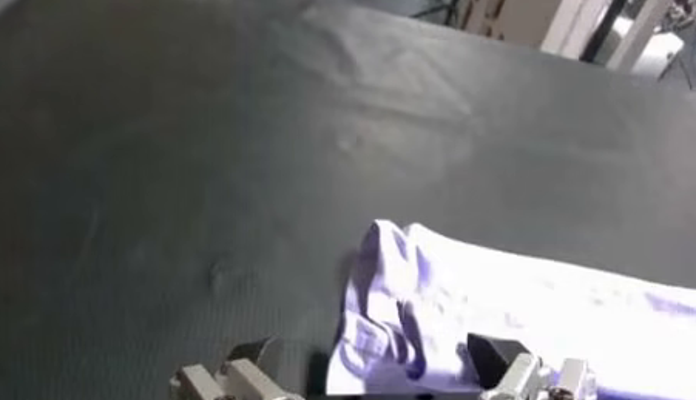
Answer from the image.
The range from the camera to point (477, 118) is 42.2 centimetres.
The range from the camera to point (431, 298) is 26.6 centimetres.
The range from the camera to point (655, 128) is 48.4 centimetres.
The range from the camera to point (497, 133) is 41.1 centimetres.
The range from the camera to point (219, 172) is 30.5 centimetres.
